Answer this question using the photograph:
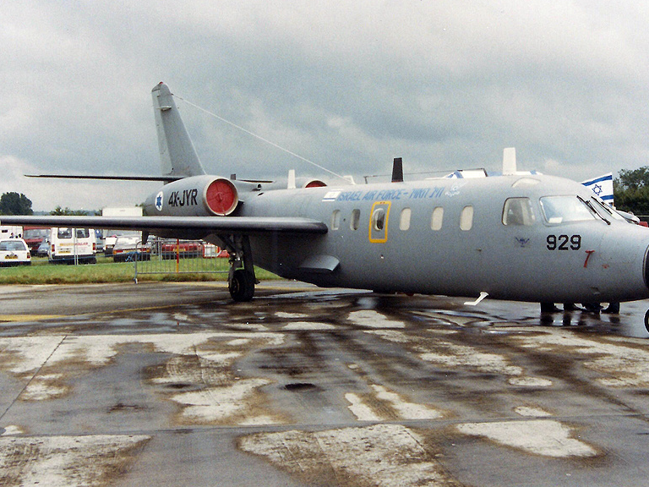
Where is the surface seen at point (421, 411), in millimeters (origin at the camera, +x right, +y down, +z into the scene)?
(846, 1464, 6233)

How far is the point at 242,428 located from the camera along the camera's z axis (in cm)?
577

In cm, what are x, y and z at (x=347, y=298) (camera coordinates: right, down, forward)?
(57, 135, 1742)

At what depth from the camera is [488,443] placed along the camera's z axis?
523 cm

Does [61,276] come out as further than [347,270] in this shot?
Yes

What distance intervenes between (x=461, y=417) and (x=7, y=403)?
13.8ft

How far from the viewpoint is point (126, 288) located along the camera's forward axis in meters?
21.3

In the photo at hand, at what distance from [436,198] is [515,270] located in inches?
94.3

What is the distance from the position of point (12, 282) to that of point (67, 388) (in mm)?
17999

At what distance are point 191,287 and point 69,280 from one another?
15.8 ft

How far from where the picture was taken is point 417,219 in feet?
43.8

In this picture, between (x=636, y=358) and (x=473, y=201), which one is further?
(x=473, y=201)

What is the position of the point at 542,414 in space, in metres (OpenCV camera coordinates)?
(1.86, 1.45, 6.03)

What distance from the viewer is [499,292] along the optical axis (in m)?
11.9

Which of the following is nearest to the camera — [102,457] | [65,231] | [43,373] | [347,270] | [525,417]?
[102,457]

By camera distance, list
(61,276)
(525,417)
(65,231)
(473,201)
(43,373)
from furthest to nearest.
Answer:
(65,231)
(61,276)
(473,201)
(43,373)
(525,417)

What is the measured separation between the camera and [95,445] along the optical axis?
210 inches

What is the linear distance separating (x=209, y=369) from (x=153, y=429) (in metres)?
2.50

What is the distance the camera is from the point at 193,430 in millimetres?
5720

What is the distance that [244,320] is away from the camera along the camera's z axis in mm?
13066

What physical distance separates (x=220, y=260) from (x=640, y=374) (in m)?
27.6

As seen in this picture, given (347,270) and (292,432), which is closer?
(292,432)

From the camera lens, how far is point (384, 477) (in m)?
4.53
